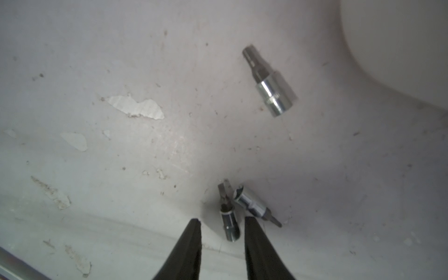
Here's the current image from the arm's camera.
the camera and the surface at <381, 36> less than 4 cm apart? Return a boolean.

false

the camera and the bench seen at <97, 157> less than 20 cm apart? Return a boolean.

true

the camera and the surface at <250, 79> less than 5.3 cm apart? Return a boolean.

false

